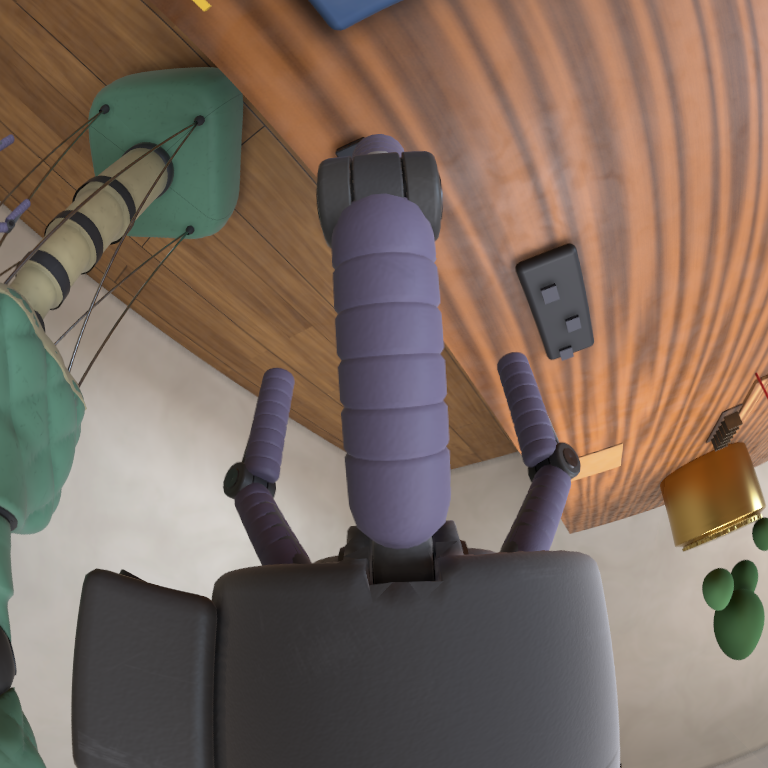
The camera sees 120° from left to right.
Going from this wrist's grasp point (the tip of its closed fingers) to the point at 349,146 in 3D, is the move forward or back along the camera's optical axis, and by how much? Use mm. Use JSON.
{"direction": "forward", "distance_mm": 147}

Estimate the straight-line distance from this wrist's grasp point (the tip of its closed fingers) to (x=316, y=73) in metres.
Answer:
0.262

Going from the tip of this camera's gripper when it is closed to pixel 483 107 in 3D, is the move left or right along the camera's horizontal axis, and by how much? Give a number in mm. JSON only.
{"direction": "right", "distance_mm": 86}

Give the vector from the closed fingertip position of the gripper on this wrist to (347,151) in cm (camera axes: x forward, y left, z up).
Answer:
(15.1, 3.5, 18.3)

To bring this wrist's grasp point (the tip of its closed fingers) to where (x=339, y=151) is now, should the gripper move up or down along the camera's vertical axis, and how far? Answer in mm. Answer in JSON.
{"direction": "up", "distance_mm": 183}

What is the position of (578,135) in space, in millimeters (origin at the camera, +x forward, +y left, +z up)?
(261, -188, 241)

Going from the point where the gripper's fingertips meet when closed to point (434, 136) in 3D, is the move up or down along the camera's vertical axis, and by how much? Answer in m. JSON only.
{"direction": "up", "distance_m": 0.201}

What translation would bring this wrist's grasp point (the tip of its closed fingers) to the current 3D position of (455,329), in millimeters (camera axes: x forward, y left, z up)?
(361, -95, 50)

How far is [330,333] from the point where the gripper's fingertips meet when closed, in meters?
1.488

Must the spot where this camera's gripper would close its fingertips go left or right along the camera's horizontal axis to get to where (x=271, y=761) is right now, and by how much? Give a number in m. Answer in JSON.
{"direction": "left", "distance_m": 0.016}

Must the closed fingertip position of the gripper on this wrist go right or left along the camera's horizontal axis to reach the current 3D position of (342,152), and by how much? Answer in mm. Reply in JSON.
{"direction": "left", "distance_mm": 40}

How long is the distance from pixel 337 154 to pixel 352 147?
0.015 meters

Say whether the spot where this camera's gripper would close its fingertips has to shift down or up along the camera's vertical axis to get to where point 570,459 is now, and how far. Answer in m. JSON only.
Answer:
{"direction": "down", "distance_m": 0.052}

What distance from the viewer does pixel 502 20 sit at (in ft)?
0.594

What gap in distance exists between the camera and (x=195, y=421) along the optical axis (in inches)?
61.67

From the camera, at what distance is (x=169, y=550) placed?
1.214 m

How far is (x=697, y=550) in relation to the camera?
154.1 cm

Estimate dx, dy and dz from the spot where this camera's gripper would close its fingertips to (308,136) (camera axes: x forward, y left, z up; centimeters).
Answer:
(14.6, 7.2, 20.1)
